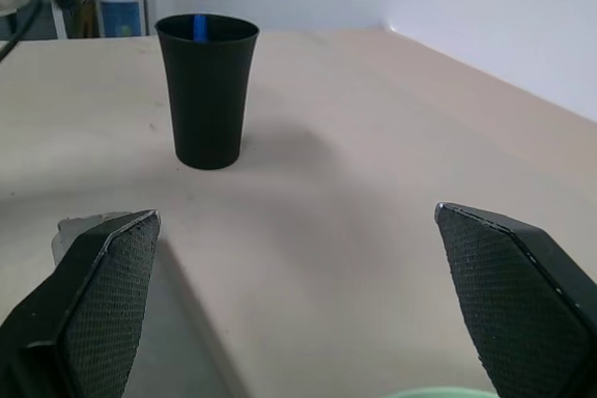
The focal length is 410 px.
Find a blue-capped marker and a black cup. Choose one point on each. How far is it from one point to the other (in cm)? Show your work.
Blue-capped marker: pixel (201, 26), depth ≈ 34.6 cm
Black cup: pixel (207, 89), depth ≈ 31.5 cm
Difference in the image plane ≈ 6.3 cm
Depth difference = 34.6 - 31.5 = 3.1 cm
Total distance = sqrt(difference in the image plane^2 + depth difference^2) = sqrt(6.3^2 + 3.1^2) = 7.0 cm
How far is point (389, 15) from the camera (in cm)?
84.0
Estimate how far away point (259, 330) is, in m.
0.23
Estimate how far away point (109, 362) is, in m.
0.07
